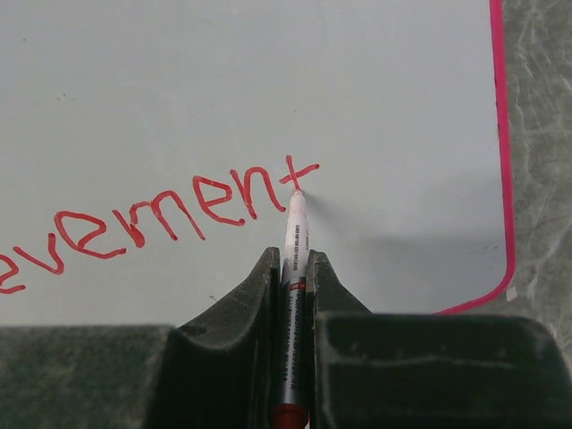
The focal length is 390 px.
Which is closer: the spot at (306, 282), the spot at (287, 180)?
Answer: The spot at (306, 282).
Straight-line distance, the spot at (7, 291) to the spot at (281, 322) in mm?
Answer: 180 mm.
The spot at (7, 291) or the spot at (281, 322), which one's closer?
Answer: The spot at (281, 322).
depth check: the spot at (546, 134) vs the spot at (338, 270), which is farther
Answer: The spot at (546, 134).
